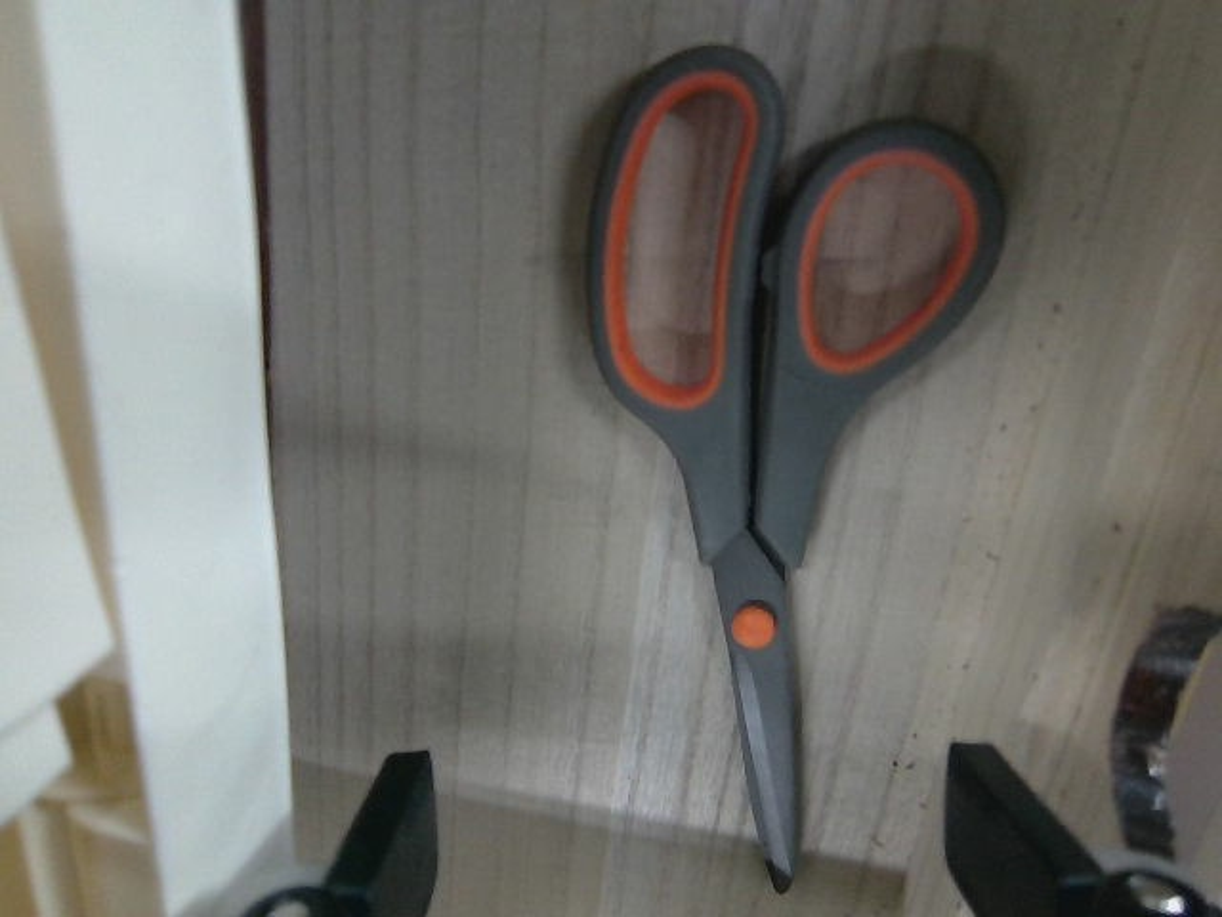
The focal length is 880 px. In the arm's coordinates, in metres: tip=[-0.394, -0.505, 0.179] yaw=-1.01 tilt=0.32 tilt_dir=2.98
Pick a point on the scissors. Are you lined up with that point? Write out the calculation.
Scissors: pixel (743, 514)
Going straight down, the gripper lands at: (717, 622)
Gap right in the image ≈ 0.006 m
Gap up in the image ≈ 0.028 m
Image right, in the arm's axes = (cos(yaw), sin(yaw)) = (cos(-1.01), sin(-1.01)) = (0.532, -0.847)
Image up, in the arm's axes = (-sin(yaw), cos(yaw)) = (0.847, 0.532)
Move = gap right * image right + gap up * image up = 0.006 * (0.532, -0.847) + 0.028 * (0.847, 0.532) = (0.027, 0.010) m
Target = tip + move = (-0.394, -0.505) + (0.027, 0.010) = (-0.367, -0.495) m
Length of the move = sqrt(0.027^2 + 0.010^2) = 0.029 m
Lined up (within 0.02 m)? 0.029 >= 0.02, so no
